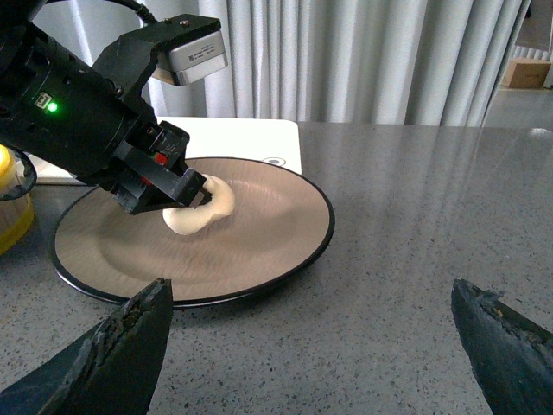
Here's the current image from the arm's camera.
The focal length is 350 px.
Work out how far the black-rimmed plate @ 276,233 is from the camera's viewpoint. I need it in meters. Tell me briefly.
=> 0.300 metres.
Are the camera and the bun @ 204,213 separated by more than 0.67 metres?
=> Nope.
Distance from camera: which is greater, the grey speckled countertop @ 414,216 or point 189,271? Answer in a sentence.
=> The grey speckled countertop @ 414,216 lies farther out.
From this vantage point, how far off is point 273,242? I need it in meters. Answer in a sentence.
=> It's 0.290 metres away.
